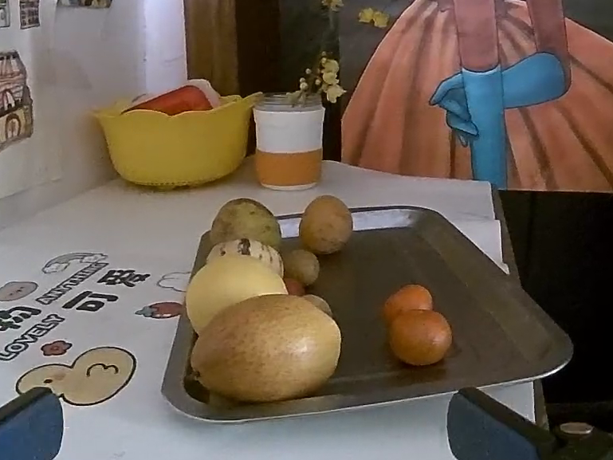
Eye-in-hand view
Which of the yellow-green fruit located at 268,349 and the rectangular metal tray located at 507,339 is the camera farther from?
the rectangular metal tray
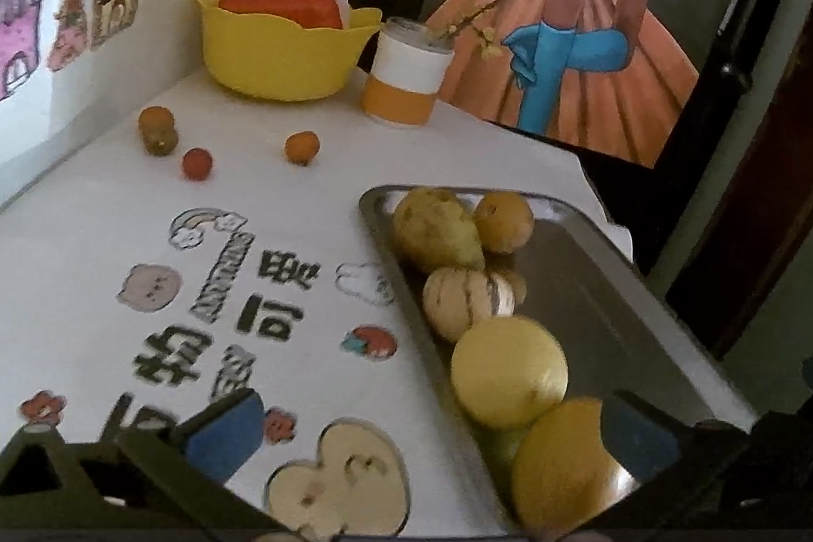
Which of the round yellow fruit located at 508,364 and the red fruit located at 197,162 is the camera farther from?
the red fruit
